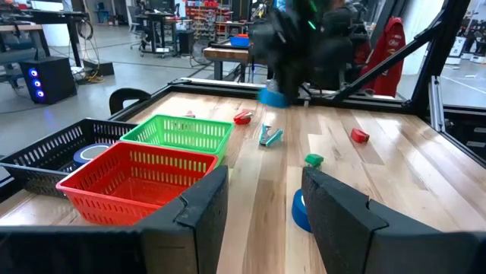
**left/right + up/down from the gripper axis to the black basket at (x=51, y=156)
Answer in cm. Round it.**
The in-plane displacement from the gripper axis to the black basket at (x=51, y=156) amounts to 31 centimeters to the left and 10 centimeters down.

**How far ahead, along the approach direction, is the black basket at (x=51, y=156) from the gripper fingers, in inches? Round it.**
Roughly 10 inches.

